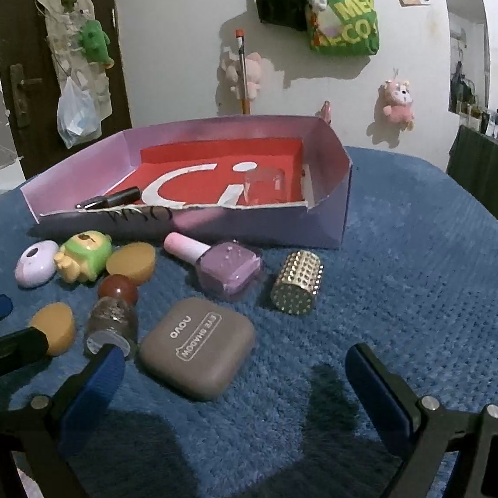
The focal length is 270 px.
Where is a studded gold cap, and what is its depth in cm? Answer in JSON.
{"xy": [295, 290], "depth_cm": 13.9}
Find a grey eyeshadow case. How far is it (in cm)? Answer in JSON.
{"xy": [198, 347], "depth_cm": 11.8}
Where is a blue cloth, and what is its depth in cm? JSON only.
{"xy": [426, 280], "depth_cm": 15.8}
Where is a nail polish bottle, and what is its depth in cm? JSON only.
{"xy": [227, 266], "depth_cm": 16.1}
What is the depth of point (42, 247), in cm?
19.5
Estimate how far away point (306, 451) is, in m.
0.091
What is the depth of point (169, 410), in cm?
11.1
